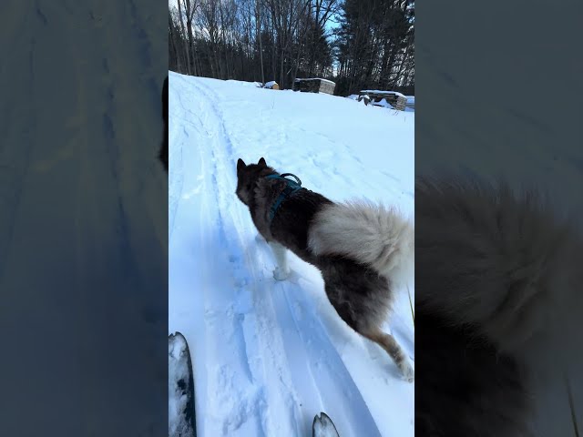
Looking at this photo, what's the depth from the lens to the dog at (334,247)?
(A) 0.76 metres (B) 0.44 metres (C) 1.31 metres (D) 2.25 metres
C
